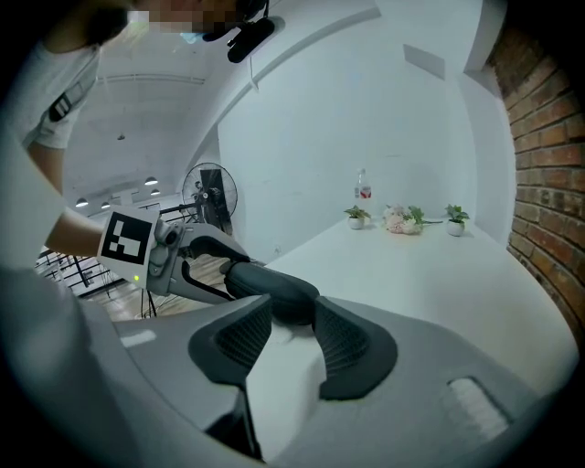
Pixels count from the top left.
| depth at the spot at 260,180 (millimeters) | 1291 |
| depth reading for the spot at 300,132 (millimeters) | 862 |
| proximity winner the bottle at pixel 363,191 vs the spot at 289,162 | bottle at pixel 363,191 |
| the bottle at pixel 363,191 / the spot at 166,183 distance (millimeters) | 5190 |
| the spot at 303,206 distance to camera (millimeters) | 1049 |
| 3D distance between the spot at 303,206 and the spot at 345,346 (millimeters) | 1014 |
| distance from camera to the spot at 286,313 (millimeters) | 145 |
